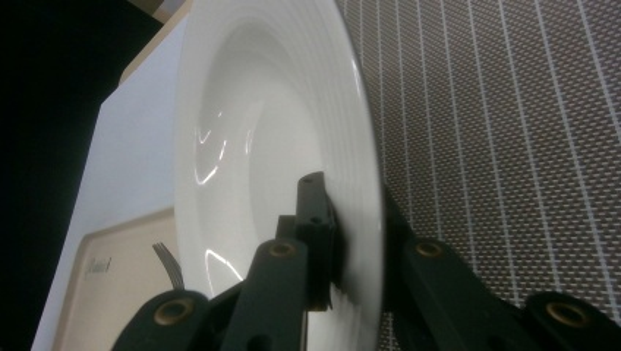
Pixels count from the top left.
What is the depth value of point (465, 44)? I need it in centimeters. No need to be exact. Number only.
16

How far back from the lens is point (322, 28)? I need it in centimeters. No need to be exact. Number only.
8

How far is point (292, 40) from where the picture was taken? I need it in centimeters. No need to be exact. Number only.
10

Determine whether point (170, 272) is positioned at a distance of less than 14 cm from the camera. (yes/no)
No

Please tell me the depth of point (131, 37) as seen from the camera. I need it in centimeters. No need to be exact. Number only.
107

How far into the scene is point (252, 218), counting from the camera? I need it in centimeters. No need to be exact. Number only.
19

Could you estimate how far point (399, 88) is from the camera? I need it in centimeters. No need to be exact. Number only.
19

